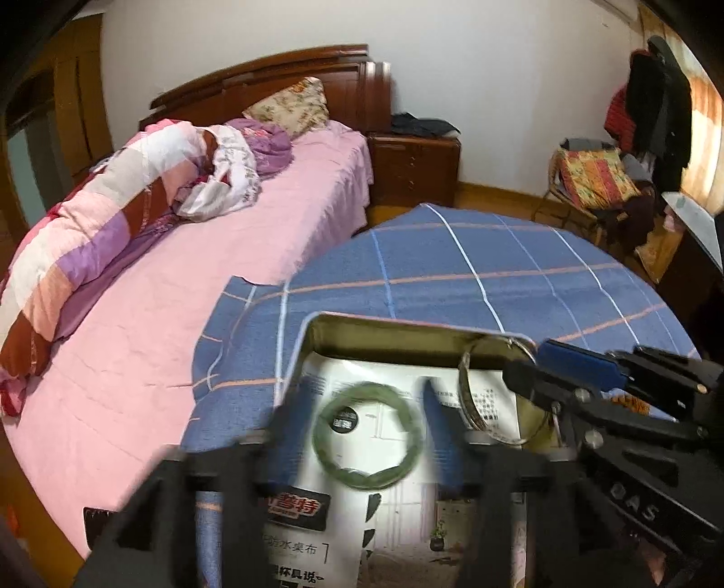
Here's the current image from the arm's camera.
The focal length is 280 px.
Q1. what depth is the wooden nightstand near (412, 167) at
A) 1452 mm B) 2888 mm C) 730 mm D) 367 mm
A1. A)

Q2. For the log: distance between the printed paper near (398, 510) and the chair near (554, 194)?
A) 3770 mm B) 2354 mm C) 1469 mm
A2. C)

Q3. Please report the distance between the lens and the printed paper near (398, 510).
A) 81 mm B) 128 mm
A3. B)

